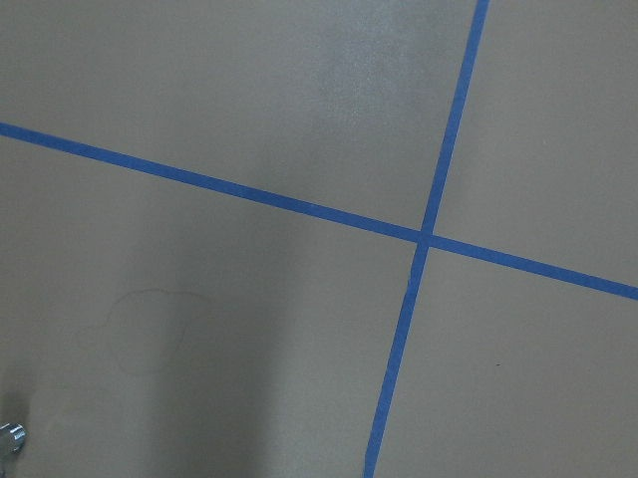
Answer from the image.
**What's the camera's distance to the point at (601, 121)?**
387 mm

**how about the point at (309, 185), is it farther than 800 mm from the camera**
no

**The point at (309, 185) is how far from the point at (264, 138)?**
53 mm

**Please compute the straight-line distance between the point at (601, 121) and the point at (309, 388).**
330 mm

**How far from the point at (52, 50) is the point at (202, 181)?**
166 mm

